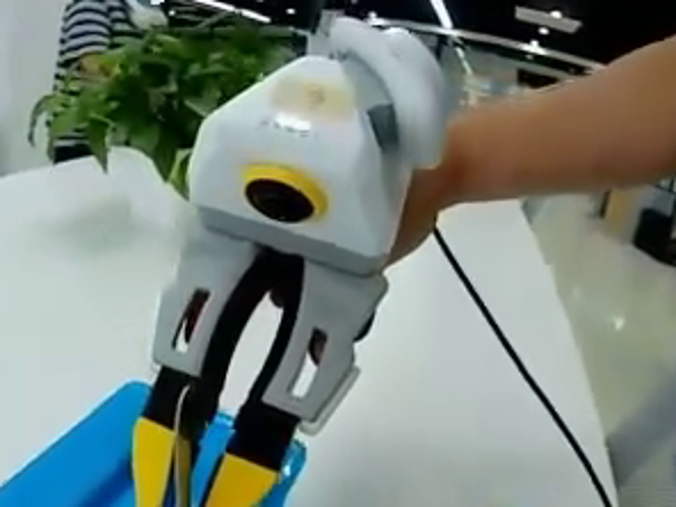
[request] I'd like to know which is nearer the camera: pixel (133,3) or pixel (229,252). Use a full sentence.
[reply] Of pixel (229,252) and pixel (133,3), the one nearer the lens is pixel (229,252).
[request] Tell me how far into the scene pixel (341,33) sits, measured from the camera. Use a full sentence.
[reply] The camera sees pixel (341,33) at a depth of 0.5 ft.
[request] Tell me the distance from the viewpoint to pixel (640,348). Use a full sentence.
[reply] In camera coordinates, pixel (640,348) has a depth of 8.0 ft.
[request] What's the camera depth reading for pixel (165,208)? Use a full sentence.
[reply] From the viewpoint of this photo, pixel (165,208) is 2.7 ft away.
[request] From where this photo was taken, how far away is pixel (229,3)? Use a full sentence.
[reply] In camera coordinates, pixel (229,3) has a depth of 16.1 ft.
